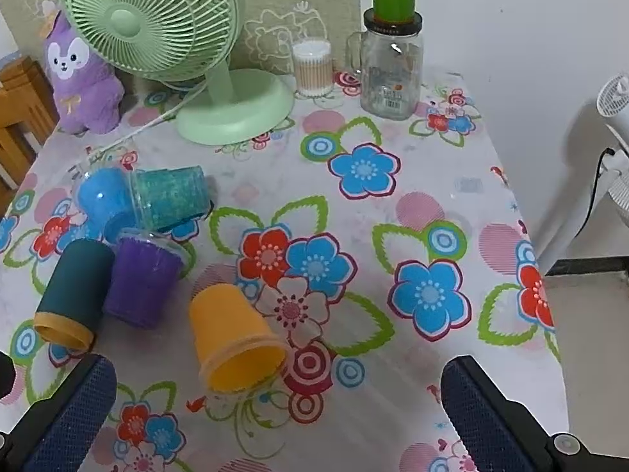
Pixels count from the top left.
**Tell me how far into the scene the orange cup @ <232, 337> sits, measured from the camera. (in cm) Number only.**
27.7

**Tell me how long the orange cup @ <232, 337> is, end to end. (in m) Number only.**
0.094

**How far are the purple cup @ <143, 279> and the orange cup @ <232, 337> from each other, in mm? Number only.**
115

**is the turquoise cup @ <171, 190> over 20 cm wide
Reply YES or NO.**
NO

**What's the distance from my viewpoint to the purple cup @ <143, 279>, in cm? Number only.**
34.0

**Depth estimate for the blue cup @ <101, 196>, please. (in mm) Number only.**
408

